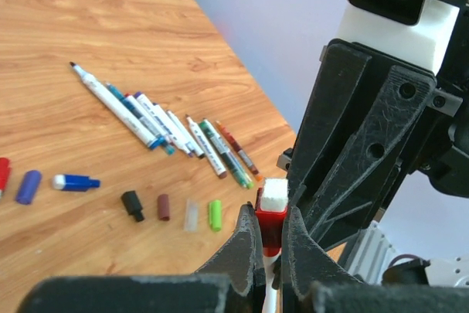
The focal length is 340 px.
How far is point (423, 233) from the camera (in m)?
0.739
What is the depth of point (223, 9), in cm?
78.2
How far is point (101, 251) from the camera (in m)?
0.311
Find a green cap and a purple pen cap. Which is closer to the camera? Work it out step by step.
Green cap: at (215, 205), depth ≈ 43.7 cm
Purple pen cap: at (31, 182), depth ≈ 29.1 cm
Comparison: 29.1 < 43.7
Closer to the camera: purple pen cap
